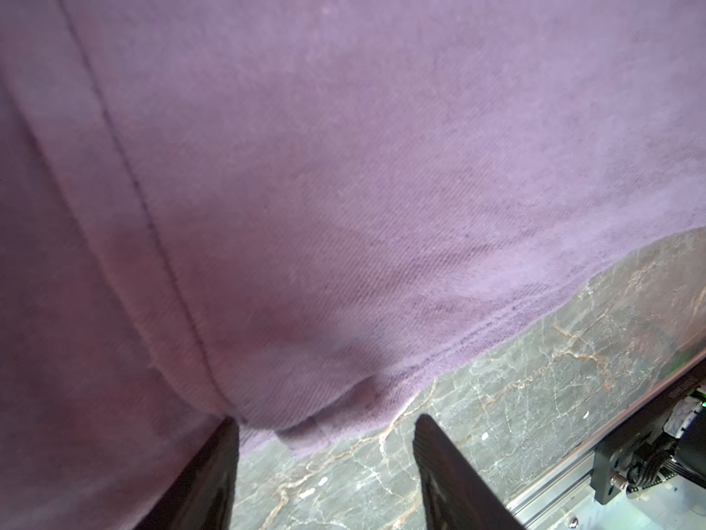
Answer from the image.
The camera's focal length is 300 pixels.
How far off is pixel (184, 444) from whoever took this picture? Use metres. Around 0.088 m.
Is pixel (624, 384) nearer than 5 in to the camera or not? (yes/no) No
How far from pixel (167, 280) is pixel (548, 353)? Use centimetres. About 20.0 cm apart.
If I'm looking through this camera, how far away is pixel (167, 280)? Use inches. It's 2.9 in away.
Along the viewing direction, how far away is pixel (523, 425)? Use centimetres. Depth: 19.7 cm.
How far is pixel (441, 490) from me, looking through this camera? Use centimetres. Approximately 7.8 cm.
